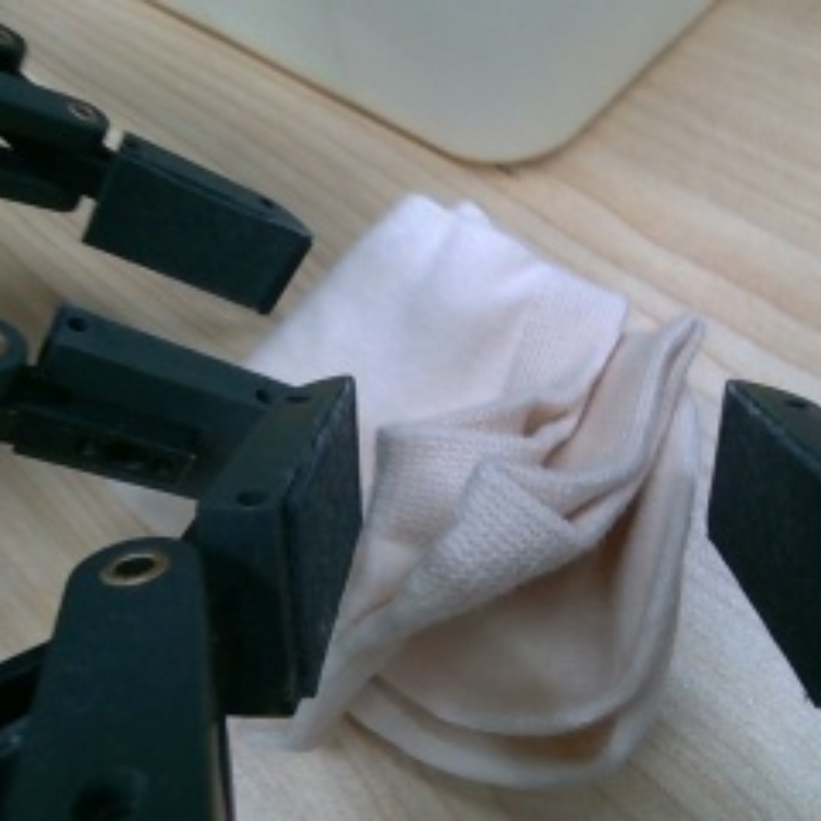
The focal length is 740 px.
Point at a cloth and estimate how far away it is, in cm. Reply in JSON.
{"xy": [497, 665], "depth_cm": 11.8}
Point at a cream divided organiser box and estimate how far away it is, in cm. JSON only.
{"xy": [490, 76], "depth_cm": 16.0}
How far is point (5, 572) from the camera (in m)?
0.143
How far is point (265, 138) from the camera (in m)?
0.200
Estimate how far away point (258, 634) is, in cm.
7.1
